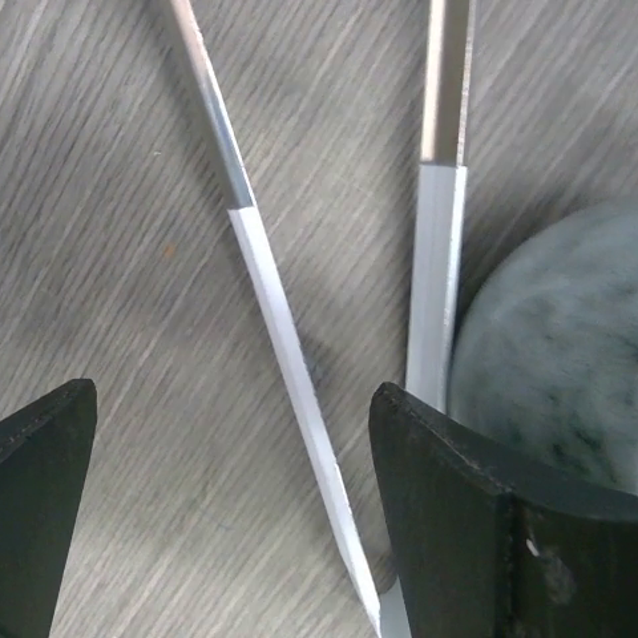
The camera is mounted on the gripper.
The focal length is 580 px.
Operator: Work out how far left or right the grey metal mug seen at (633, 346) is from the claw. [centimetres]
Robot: 7.2 centimetres to the right
